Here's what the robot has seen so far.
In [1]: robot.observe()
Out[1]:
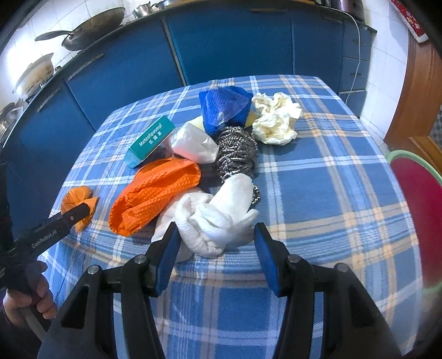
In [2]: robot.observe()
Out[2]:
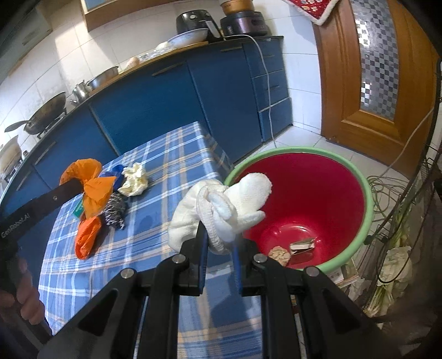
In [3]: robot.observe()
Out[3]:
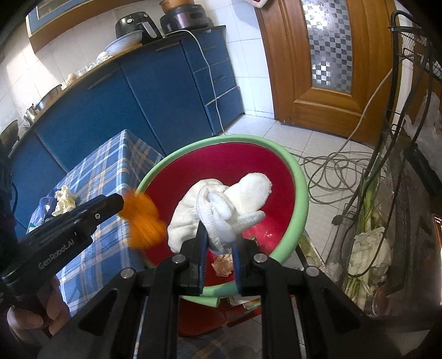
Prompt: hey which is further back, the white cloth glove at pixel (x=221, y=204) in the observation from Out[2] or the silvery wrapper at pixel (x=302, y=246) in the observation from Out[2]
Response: The silvery wrapper.

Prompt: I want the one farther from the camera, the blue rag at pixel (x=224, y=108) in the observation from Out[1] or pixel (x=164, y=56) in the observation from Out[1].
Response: Pixel (x=164, y=56) in the observation from Out[1].

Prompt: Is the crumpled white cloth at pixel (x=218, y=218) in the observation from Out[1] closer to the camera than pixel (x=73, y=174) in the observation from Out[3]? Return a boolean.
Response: True

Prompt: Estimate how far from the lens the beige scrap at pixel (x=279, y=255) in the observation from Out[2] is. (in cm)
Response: 35.6 cm.

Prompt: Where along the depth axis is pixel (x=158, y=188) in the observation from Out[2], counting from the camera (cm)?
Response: 29.9 cm.

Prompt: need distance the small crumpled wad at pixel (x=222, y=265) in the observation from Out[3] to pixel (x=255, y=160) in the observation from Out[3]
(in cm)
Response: 21.9 cm.

